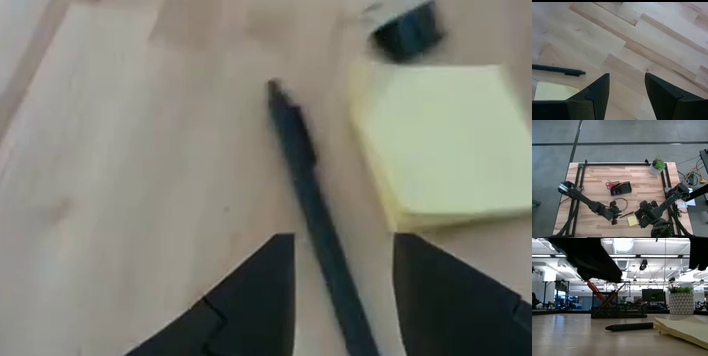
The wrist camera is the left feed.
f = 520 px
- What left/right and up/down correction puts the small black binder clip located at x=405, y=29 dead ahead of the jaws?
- 4.2 cm to the right, 3.1 cm up
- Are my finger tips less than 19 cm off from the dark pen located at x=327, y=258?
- yes
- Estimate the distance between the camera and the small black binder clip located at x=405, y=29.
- 25.5 cm
